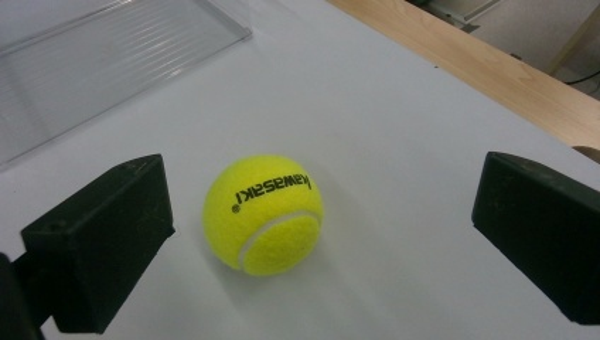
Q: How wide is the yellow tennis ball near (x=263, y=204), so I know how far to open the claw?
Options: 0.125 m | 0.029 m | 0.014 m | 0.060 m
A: 0.060 m
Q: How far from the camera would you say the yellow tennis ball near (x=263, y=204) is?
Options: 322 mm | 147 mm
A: 147 mm
